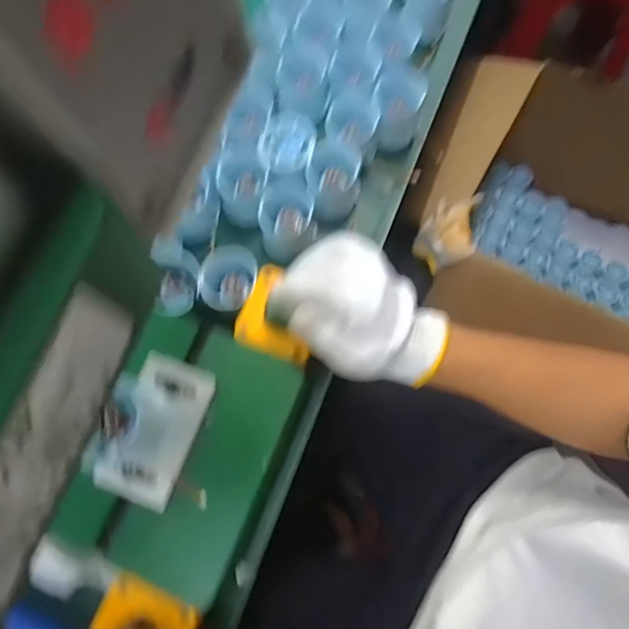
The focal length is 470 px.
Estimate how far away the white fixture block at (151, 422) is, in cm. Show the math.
Edges: (178, 359), (120, 498)
Physical size ~ 11.6 cm
Size in pixels = sqrt((178 - 120)**2 + (498 - 359)**2) = 151 px
Distance = focal length * physical size / size in pixels = 470 * 11.6 / 151 = 36.1 cm
